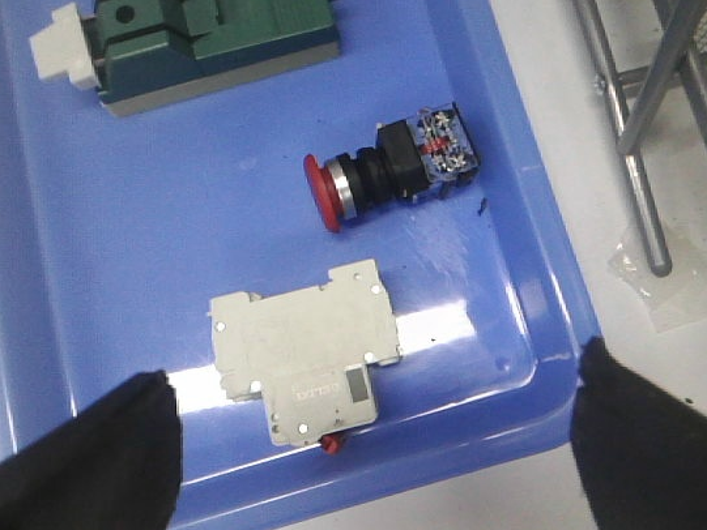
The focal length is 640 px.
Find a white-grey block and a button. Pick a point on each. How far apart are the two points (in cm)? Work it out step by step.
White-grey block: at (303, 350), depth ≈ 27.0 cm
Button: at (388, 167), depth ≈ 29.2 cm
Offset across the image ≈ 8.8 cm
Depth offset = 29.2 − 27.0 = 2.2 cm
Distance = √(offset across the image² + depth offset²) = √(8.8² + 2.2²) = 9.1 cm
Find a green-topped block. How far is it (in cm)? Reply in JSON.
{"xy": [207, 37], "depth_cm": 30.4}
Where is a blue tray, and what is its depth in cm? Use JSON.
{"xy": [63, 278], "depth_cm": 31.5}
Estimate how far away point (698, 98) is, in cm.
24.7
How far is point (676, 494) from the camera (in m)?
0.08
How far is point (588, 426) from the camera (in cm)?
10.9
